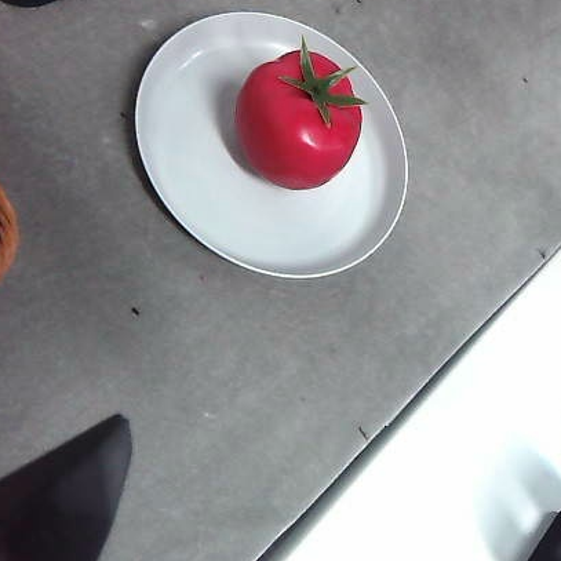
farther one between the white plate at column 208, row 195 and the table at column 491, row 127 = table
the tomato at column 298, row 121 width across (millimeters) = 76
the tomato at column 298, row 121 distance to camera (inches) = 14
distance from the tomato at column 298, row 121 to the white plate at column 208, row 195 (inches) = 3
